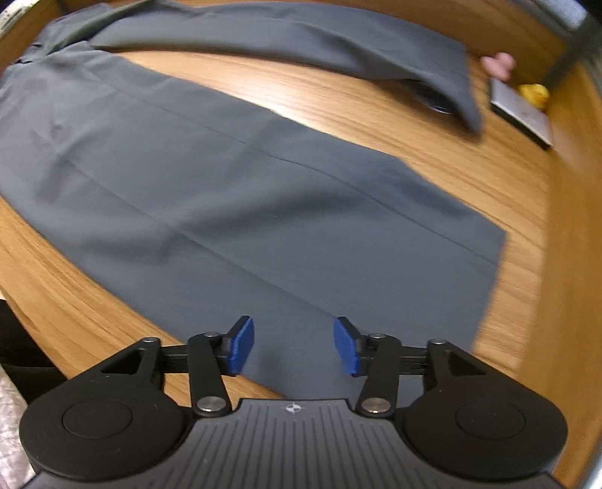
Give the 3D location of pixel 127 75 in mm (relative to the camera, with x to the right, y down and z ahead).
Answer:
(-212, -237, 260)

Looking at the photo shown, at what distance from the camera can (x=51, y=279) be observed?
207mm

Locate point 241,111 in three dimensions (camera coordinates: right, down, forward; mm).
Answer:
(-48, -140, 239)

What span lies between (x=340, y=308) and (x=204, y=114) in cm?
21.7

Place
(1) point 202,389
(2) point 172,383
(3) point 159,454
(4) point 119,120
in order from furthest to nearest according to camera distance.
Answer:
(4) point 119,120, (2) point 172,383, (1) point 202,389, (3) point 159,454

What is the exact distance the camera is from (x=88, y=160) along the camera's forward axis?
23.5 cm

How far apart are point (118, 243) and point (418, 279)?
252 millimetres

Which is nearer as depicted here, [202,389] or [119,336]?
[202,389]

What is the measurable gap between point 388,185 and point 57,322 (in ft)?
1.088

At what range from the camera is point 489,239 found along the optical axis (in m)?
0.211

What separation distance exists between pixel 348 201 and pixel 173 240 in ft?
0.471

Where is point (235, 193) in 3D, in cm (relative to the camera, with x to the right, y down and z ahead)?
(-4.5, -5.3, 22.2)

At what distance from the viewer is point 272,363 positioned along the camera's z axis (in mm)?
193

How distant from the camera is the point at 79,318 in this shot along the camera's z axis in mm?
200

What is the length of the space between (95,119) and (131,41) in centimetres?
15.7

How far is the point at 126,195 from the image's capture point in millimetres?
224

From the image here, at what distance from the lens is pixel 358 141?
232 millimetres

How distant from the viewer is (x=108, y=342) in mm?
195

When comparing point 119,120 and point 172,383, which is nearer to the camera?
point 172,383

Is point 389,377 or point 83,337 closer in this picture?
point 389,377

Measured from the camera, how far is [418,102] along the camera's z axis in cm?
24.3

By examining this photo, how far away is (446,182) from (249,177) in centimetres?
17.6

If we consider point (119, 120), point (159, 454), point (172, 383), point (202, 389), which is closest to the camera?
point (159, 454)
